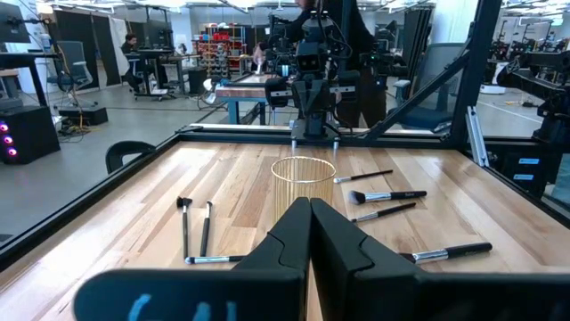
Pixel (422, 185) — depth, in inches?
The depth is 21.0 in.
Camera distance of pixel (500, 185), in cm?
The depth is 53.3 cm.
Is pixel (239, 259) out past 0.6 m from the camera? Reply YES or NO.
NO.
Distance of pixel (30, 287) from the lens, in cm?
Roughly 29.8 cm from the viewpoint.
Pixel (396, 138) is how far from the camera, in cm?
Its depth is about 74.2 cm.
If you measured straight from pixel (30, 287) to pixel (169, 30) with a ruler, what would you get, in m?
Estimated: 5.092 m.
